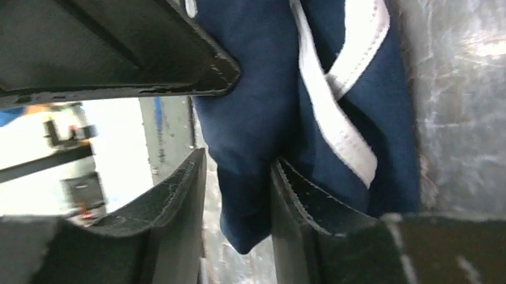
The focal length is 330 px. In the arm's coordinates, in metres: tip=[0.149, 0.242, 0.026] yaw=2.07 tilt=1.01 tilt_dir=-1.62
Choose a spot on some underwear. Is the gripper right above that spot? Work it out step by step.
Underwear: at (310, 78)
Where the gripper would land: (270, 145)
Gap right in the image ≈ 0.034 m
Gap up in the image ≈ 0.045 m
Image right, in the arm's axes = (cos(yaw), sin(yaw)) = (cos(2.07), sin(2.07)) = (-0.479, 0.878)
Image up, in the arm's axes = (-sin(yaw), cos(yaw)) = (-0.878, -0.479)
Move = gap right * image right + gap up * image up = 0.034 * (-0.479, 0.878) + 0.045 * (-0.878, -0.479) = (-0.056, 0.008) m
New position = tip + move = (0.149, 0.242) + (-0.056, 0.008) = (0.093, 0.250) m
Length of the move = sqrt((-0.056)^2 + 0.008^2) = 0.057 m
Lined up (within 0.02 m)? 0.057 >= 0.02, so no
